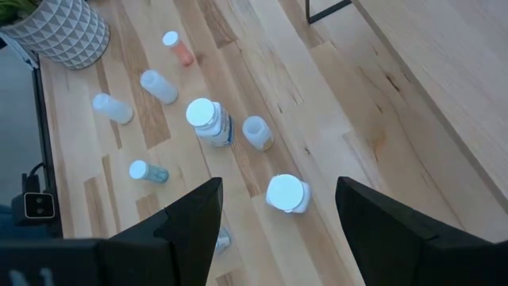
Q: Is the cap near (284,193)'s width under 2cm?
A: No
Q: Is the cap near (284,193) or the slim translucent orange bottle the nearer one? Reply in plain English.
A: That would be the cap.
